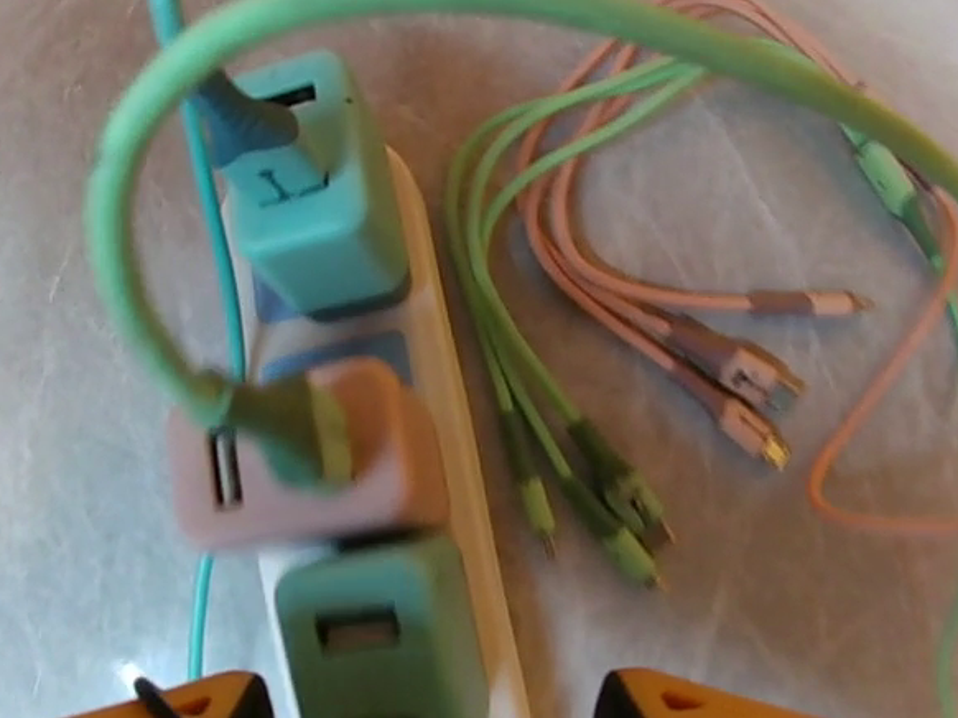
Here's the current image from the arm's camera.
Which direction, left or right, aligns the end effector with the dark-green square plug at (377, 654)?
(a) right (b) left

(b)

